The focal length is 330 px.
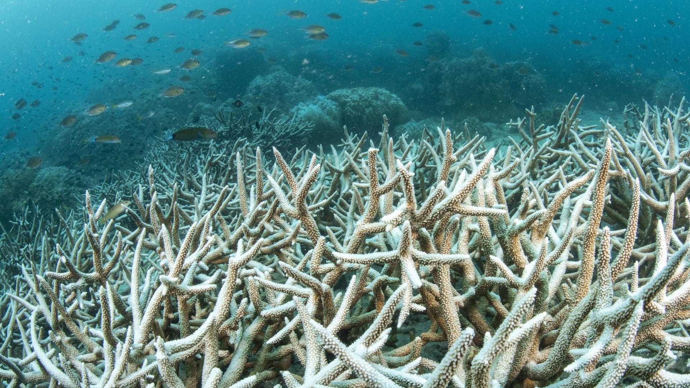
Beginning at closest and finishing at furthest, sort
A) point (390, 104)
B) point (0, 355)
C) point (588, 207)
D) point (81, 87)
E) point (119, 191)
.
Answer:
point (0, 355) → point (588, 207) → point (119, 191) → point (390, 104) → point (81, 87)

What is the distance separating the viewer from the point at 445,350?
193cm

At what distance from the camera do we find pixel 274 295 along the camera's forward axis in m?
1.84

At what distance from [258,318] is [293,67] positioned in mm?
23522

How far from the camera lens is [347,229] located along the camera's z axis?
2312 mm

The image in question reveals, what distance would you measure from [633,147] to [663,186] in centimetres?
99

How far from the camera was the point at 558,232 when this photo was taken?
1858 millimetres

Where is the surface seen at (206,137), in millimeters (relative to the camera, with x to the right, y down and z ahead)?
(-2049, -834, 4945)

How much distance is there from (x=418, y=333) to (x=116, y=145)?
11.5 meters

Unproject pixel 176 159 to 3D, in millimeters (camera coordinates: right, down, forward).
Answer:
(-2372, -489, 4699)

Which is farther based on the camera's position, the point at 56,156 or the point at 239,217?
the point at 56,156

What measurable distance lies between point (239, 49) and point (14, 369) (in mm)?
23683

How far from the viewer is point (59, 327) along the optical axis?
5.92 ft

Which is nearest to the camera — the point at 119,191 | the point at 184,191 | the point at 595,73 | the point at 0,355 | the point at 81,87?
the point at 0,355

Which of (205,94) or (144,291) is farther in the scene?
(205,94)

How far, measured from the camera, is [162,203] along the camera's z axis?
4.15 m

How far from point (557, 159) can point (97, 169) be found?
1171 centimetres

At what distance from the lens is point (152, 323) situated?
5.38 ft

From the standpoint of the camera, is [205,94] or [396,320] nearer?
[396,320]

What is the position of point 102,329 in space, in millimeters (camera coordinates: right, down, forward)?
(-1162, 648, 1597)

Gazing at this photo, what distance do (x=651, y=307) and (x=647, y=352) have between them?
29.6 inches

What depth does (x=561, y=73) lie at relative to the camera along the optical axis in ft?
76.7

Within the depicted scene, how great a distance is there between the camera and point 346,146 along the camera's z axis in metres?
4.77
